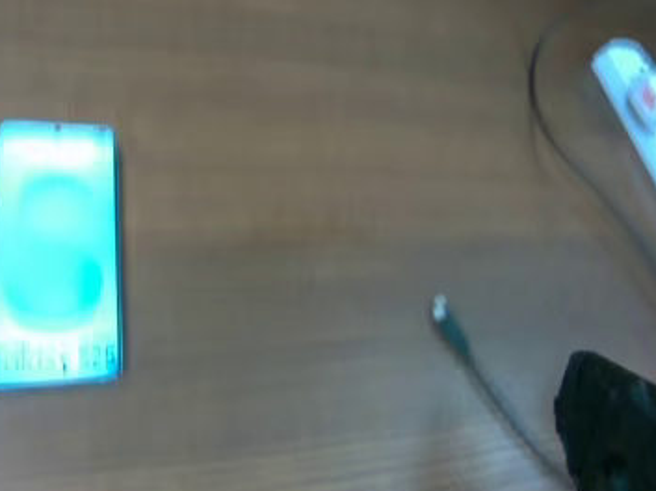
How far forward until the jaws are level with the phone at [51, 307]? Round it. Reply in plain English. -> Roughly 7 inches ahead of the tips.
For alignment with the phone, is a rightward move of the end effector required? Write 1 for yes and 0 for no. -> 0
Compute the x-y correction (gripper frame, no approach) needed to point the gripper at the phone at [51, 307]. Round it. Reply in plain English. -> The gripper should go 5 inches to the left and 5 inches down.
